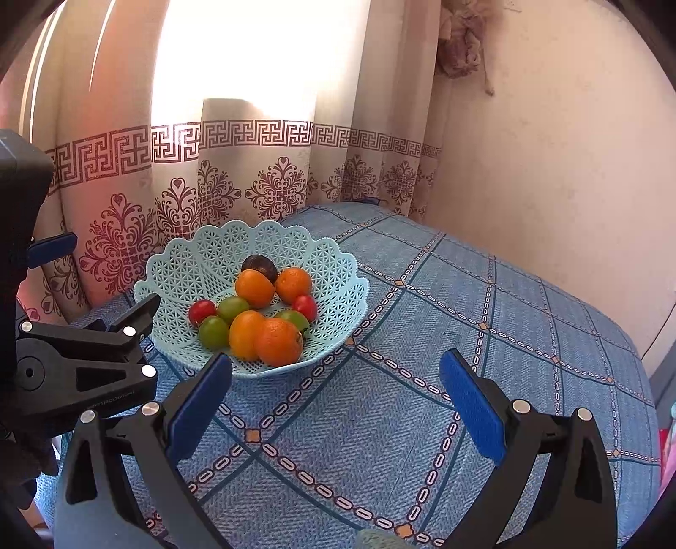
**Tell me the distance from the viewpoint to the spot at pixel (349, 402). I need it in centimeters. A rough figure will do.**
Roughly 19 cm.

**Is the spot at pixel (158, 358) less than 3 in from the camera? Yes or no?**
no

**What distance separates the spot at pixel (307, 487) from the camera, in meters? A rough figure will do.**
0.13 m from the camera.

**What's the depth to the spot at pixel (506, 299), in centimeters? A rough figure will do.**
Roughly 35 cm from the viewpoint.

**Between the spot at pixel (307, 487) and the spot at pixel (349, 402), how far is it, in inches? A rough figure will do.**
Straight line: 3 in.

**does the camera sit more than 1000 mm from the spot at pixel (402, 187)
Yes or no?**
no

